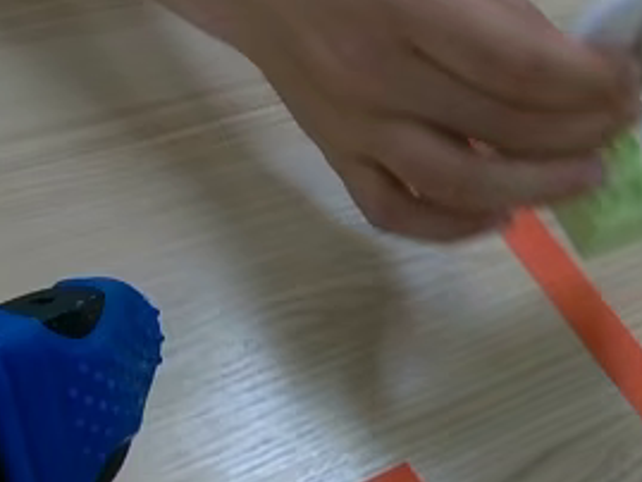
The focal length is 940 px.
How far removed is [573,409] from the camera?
306 mm

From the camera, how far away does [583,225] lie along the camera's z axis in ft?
0.950

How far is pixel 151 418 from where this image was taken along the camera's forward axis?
29.1 centimetres

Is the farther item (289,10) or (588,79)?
(289,10)

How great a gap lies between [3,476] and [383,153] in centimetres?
18.8

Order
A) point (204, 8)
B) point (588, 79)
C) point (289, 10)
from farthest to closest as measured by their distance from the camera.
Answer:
point (204, 8), point (289, 10), point (588, 79)

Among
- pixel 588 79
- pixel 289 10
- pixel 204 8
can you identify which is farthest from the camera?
pixel 204 8

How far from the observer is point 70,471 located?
0.099 meters

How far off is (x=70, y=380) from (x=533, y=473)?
221 mm

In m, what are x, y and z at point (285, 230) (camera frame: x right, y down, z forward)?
(-0.012, -0.004, 0.347)

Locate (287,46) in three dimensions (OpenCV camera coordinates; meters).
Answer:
(-0.009, -0.055, 0.275)

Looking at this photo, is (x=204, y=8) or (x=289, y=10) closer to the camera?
(x=289, y=10)

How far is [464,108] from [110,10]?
8.53 inches

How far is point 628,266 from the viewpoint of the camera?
13.86 inches

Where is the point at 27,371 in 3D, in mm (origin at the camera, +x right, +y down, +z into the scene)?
(-27, 12, 91)

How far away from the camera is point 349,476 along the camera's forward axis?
284 millimetres

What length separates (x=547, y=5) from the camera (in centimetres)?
46.3

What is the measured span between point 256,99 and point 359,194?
0.122m

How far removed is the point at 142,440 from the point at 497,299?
0.132 metres

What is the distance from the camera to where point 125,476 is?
278 mm

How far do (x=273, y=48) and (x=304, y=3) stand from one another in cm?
2.0

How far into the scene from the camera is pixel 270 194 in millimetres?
358
